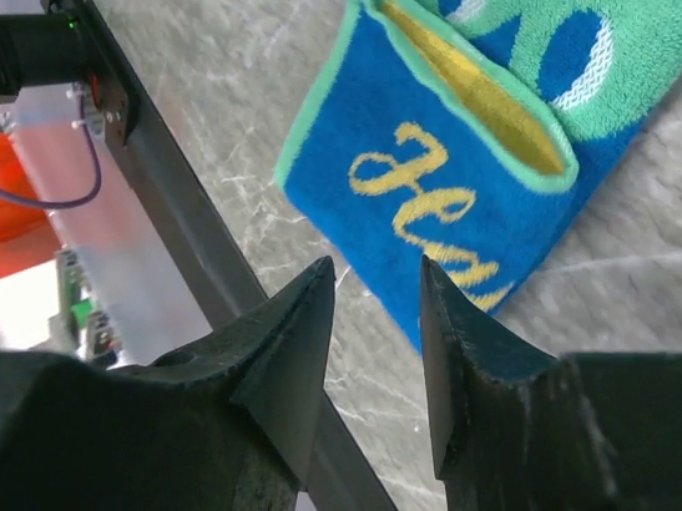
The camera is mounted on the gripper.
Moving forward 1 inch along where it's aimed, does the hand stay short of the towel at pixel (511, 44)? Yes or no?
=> Yes.
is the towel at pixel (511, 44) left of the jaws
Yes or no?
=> No.
